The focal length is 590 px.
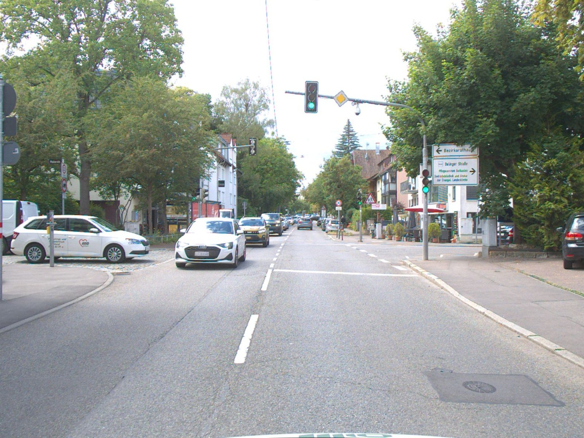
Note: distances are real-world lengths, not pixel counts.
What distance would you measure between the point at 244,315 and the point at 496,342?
379cm

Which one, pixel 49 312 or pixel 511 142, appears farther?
pixel 511 142

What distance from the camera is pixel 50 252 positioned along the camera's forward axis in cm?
1886

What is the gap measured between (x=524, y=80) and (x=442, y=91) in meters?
2.97

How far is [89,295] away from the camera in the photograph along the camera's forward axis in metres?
11.8

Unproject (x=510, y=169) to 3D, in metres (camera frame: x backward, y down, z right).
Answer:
(-20.87, -1.70, 7.83)

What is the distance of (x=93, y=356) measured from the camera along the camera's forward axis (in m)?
6.81

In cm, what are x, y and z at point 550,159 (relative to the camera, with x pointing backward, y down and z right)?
(-1959, -191, 873)

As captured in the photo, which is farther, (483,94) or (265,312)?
(483,94)

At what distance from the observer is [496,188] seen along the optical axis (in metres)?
21.1

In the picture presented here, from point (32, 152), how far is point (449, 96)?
16715mm

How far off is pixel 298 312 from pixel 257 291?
2.57m

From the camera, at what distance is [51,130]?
1010 inches

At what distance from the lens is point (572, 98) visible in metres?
19.4

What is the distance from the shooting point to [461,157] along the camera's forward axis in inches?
803

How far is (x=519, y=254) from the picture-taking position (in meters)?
19.5

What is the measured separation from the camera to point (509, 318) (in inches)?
369

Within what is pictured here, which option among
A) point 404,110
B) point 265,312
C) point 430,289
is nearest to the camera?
point 265,312

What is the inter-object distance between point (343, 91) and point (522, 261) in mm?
8158

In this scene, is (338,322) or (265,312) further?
(265,312)

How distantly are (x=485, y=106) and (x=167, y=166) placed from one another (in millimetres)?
15204

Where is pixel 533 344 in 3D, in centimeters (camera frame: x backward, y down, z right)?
(-760, 156, 315)

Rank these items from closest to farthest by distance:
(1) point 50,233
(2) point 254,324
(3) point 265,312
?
1. (2) point 254,324
2. (3) point 265,312
3. (1) point 50,233
